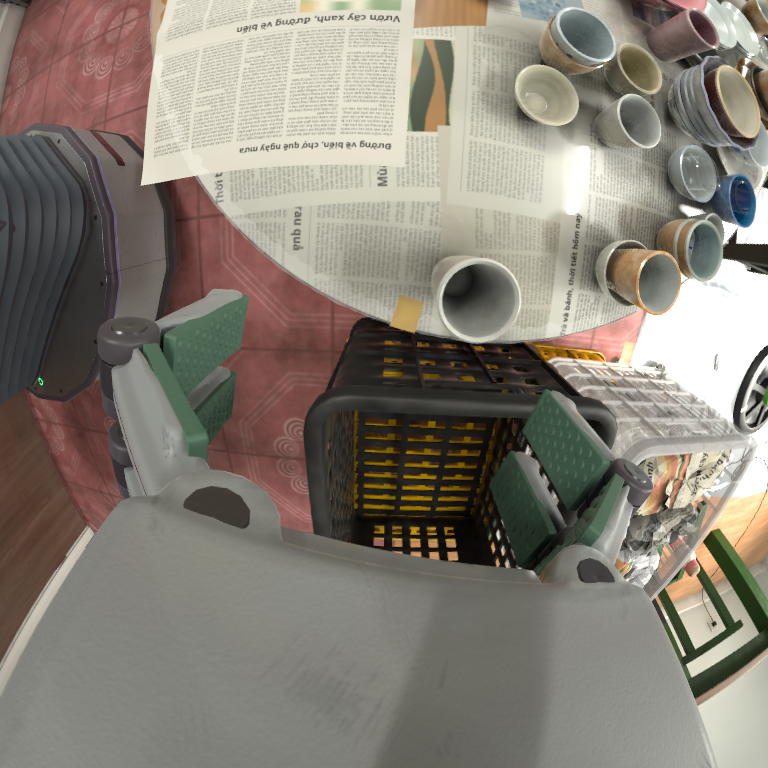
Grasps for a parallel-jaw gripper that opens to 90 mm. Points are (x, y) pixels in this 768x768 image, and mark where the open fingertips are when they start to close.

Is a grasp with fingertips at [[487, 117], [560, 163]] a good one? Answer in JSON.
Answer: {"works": false, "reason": "slips"}

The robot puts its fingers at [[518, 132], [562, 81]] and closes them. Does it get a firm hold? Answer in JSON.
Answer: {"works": true}

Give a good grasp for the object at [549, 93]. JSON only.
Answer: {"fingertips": [[506, 71], [564, 136]]}

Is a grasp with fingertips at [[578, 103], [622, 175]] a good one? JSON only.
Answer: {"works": false, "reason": "slips"}

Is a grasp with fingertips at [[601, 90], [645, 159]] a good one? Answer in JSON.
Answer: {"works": true}

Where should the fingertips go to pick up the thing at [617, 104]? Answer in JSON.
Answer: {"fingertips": [[606, 91], [637, 160]]}

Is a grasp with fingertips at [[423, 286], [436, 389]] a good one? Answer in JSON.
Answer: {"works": false, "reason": "finger_hits_object"}

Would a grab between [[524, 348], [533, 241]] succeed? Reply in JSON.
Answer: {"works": false, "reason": "misses"}

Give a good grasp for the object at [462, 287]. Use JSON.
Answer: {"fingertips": [[429, 319], [492, 249]]}

